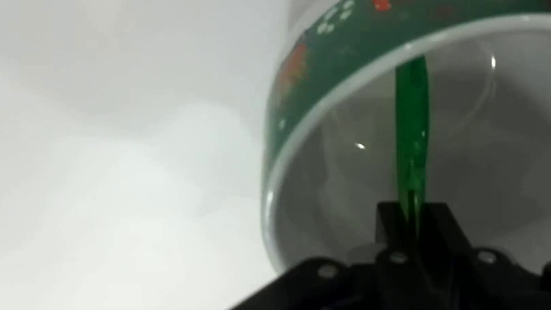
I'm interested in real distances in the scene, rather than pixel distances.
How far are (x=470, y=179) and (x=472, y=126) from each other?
0.076 ft

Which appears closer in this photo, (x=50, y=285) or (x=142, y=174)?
(x=142, y=174)

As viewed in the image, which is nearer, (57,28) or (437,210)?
(437,210)

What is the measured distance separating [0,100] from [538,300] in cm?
21.3

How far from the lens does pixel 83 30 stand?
201 mm

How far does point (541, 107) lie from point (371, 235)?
89 mm

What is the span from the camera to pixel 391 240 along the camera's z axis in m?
0.14

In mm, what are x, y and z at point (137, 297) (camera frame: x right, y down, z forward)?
(-83, 86, 308)

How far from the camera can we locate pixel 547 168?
18.4cm

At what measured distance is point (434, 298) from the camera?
100mm

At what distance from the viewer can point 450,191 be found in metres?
0.21

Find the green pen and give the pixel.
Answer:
[412, 119]

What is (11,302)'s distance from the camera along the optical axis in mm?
306

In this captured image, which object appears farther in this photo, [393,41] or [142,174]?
[142,174]

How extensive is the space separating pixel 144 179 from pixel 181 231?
4.0cm

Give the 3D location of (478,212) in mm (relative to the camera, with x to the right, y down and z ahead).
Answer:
(86, 24, 206)

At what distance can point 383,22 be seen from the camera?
12.2 cm

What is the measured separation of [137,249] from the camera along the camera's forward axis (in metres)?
0.28
